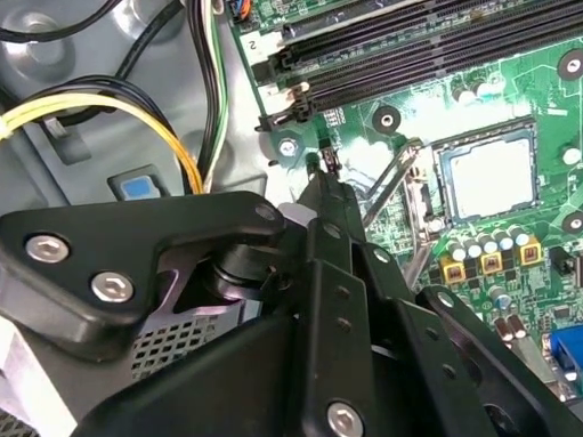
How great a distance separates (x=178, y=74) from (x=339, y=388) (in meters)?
0.163

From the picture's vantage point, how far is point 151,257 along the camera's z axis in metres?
0.082

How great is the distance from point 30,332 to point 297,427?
1.73 inches

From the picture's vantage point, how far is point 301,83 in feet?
0.590

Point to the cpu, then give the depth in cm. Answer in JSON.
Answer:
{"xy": [486, 177], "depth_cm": 19.7}

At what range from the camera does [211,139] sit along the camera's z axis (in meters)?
0.187

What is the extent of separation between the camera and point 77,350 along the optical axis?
0.070 meters

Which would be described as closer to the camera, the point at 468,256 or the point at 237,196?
the point at 237,196

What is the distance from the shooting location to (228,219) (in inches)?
4.08

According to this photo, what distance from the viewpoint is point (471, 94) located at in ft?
0.606

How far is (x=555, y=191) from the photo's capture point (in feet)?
0.672

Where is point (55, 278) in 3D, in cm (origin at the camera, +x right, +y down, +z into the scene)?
(-3.6, 0.9, 6.9)

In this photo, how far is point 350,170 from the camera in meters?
0.203

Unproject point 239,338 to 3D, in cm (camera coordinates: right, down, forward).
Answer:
(-0.9, 2.1, 7.9)

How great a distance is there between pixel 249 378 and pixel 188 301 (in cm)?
4.3

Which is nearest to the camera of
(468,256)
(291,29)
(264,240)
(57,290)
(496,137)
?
(57,290)

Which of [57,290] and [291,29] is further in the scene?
[291,29]

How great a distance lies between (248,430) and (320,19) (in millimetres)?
140
